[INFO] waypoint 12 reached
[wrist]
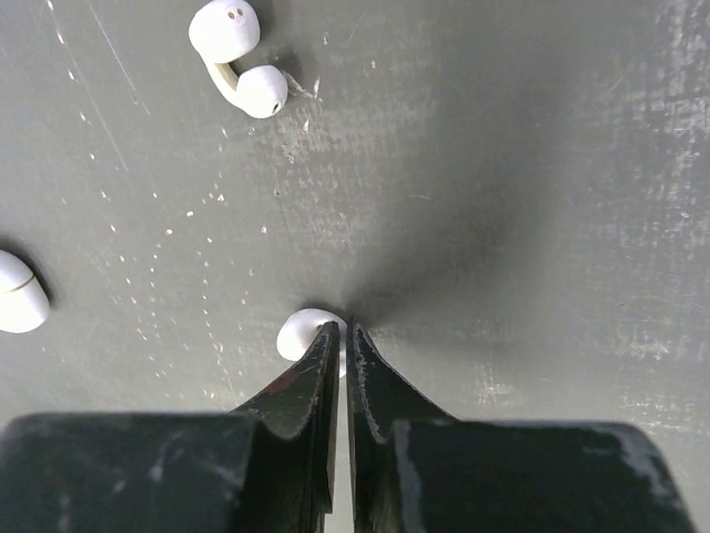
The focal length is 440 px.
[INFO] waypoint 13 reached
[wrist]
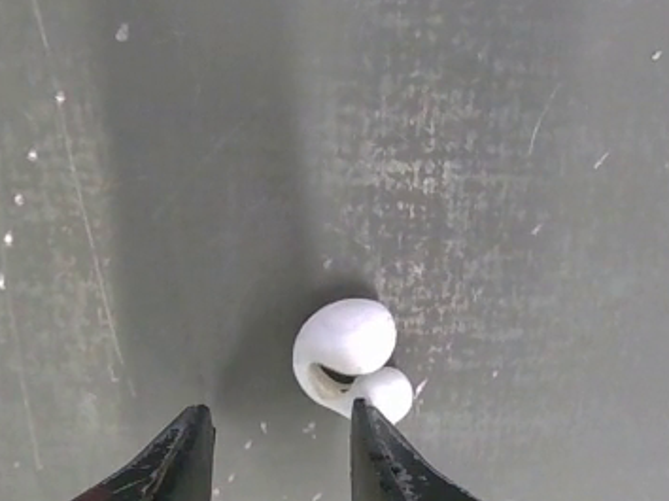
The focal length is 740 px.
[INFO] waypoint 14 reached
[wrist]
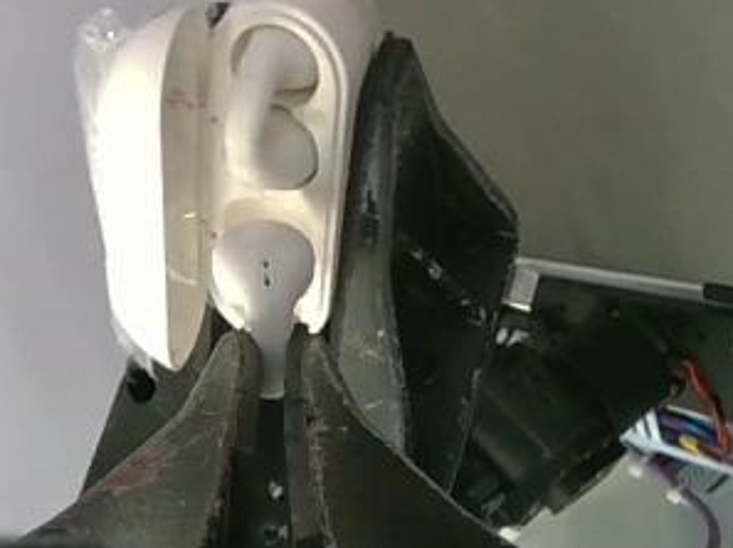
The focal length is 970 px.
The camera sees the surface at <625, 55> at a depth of 485 mm.
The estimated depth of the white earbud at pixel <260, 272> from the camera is 149 mm.
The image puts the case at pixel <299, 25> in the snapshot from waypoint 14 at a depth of 144 mm.
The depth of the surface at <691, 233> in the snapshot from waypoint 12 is 96 mm.
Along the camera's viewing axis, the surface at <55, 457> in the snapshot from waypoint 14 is 704 mm out.
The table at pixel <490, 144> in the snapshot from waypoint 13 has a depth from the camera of 145 mm.
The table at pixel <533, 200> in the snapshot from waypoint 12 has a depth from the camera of 106 mm.
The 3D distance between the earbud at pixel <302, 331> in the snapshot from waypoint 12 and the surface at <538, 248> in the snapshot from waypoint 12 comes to 83 mm.
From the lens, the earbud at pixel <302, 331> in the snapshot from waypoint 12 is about 153 mm away.
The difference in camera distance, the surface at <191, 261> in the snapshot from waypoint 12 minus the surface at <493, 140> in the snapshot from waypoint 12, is 66 mm.
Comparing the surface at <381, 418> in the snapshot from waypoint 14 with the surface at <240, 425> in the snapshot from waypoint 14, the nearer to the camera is the surface at <240, 425> in the snapshot from waypoint 14.
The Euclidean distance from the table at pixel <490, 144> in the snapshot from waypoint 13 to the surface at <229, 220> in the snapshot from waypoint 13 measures 52 mm.
